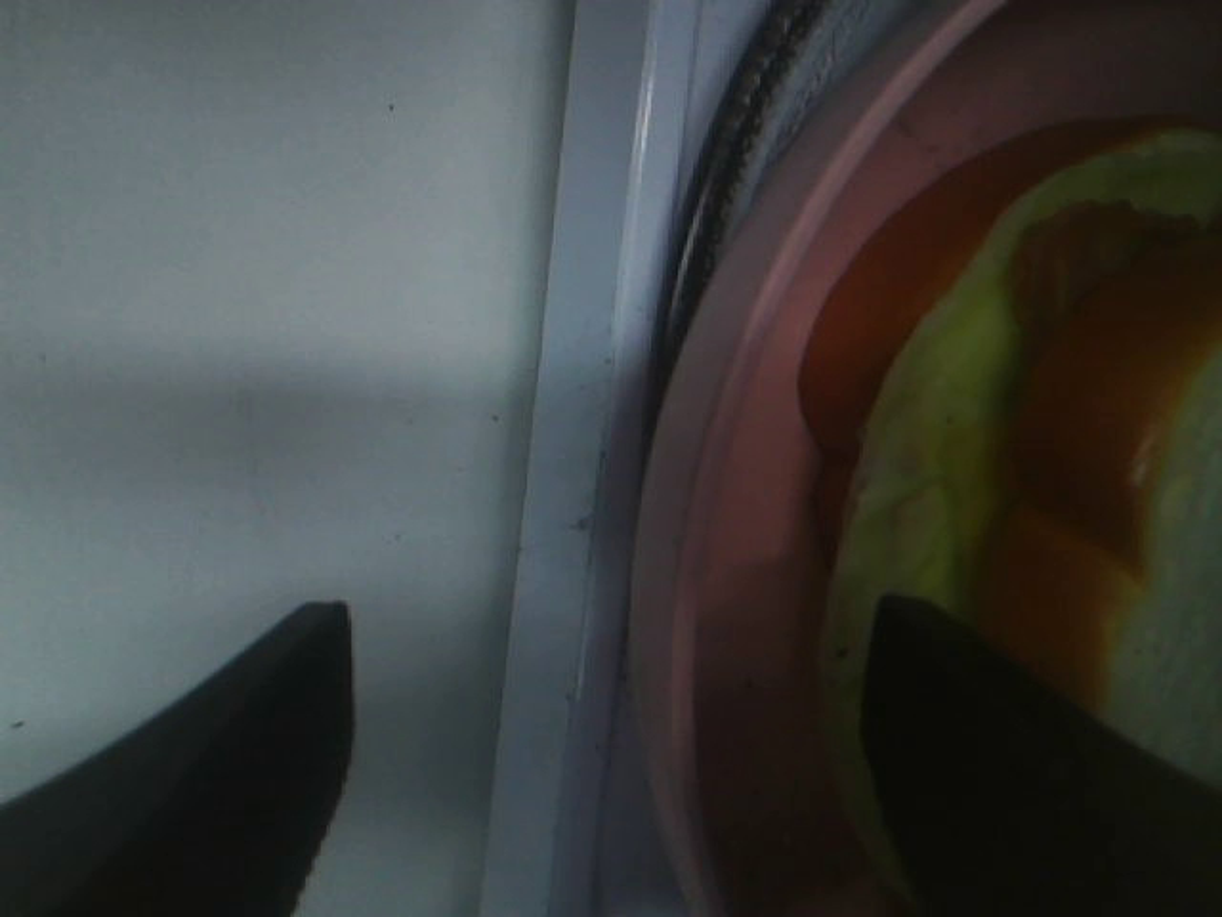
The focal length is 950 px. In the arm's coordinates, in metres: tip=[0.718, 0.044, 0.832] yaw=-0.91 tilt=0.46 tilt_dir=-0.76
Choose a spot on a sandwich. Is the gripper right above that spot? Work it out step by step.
Sandwich: pixel (993, 423)
Spot straight below the gripper: (420, 465)
Offset right in the picture ~ 0.069 m
Offset up in the picture ~ 0.022 m
Picture right, in the arm's axes = (cos(yaw), sin(yaw)) = (cos(-0.91), sin(-0.91)) = (0.614, -0.790)
Picture up, in the arm's axes = (-sin(yaw), cos(yaw)) = (0.790, 0.614)
Move = offset right * picture right + offset up * picture up = 0.069 * (0.614, -0.790) + 0.022 * (0.790, 0.614) = (0.060, -0.041) m
New position = tip + move = (0.718, 0.044) + (0.060, -0.041) = (0.778, 0.003) m
Length of the move = sqrt(0.060**2 + (-0.041)**2) = 0.073 m
Lined up (within 0.02 m)? 0.073 >= 0.02, so no
